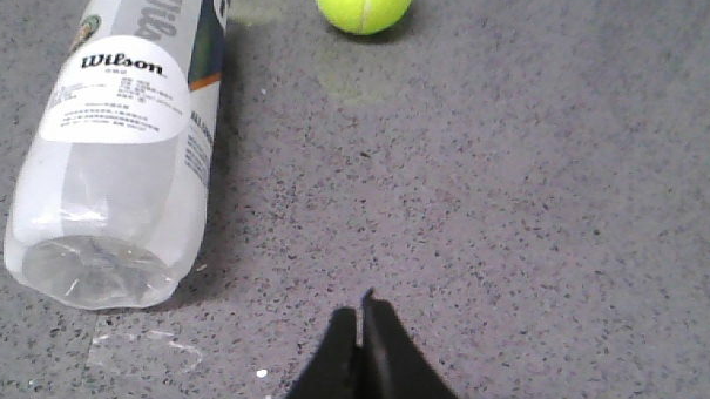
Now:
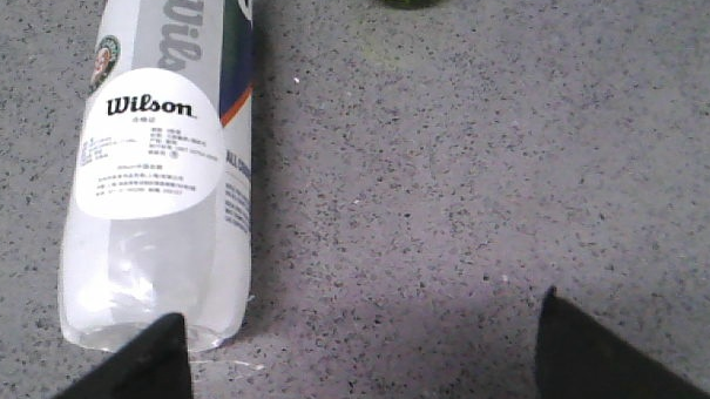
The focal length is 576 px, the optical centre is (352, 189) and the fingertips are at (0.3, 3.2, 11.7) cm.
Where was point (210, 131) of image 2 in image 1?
[178, 90]
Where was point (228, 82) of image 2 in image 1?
[199, 62]
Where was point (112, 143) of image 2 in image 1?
[82, 87]
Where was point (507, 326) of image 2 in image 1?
[457, 296]
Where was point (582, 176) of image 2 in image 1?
[526, 174]
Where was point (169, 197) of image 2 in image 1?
[132, 131]
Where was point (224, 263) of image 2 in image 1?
[180, 199]
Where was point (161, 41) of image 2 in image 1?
[140, 18]
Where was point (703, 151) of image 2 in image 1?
[636, 159]
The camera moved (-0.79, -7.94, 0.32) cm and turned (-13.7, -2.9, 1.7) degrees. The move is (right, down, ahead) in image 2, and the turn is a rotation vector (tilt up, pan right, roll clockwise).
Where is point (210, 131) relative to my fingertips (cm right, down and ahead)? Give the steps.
Same point in image 1: (178, 90)
Lens distortion: small
With the camera's turn undone = (178, 90) rotated by (13.7, 2.9, -1.7) degrees = (193, -53)
Shift in y = -53 - 131 = -184 px
Pixels from centre = -53 - 189 = -242 px
Depth = (focal length × move down - pixels from centre × move ahead) / shift = (576 × (-7.94) - (-242) × 0.32) / (-184) = (-4573.44 - (-77.44)) / (-184) = -4496 / (-184) = 24.4 cm
Right of the camera = (x - centre x) × depth / focal length = (210 - 352) × 24.4 / 576 = -6.0 cm
Down from the camera = (y - centre y) × depth / focal length = (131 - 189) × 24.4 / 576 = -2.5 cm
Offset = (right, down, depth) - fingertips = (-6.0, -2.5, 24.4) - (0.3, 3.2, 11.7) = (-6.3, -5.7, 12.7) cm
If I closed now, would that point be between the fingertips? no
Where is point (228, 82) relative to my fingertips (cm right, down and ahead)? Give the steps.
Same point in image 1: (199, 62)
Lens distortion: small
With the camera's turn undone = (199, 62) rotated by (13.7, 2.9, -1.7) degrees = (212, -86)
Shift in y = -86 - 82 = -168 px
Pixels from centre = -86 - 189 = -275 px
Depth = (focal length × move down - pixels from centre × move ahead) / shift = (576 × (-7.94) - (-275) × 0.32) / (-168) = (-4573.44 - (-88)) / (-168) = -4485.44 / (-168) = 26.7 cm
Right of the camera = (x - centre x) × depth / focal length = (228 - 352) × 26.7 / 576 = -5.7 cm
Down from the camera = (y - centre y) × depth / focal length = (82 - 189) × 26.7 / 576 = -5.0 cm
Offset = (right, down, depth) - fingertips = (-5.7, -5.0, 26.7) - (0.3, 3.2, 11.7) = (-6.0, -8.2, 15.0) cm
If I closed now, would that point be between the fingertips? no
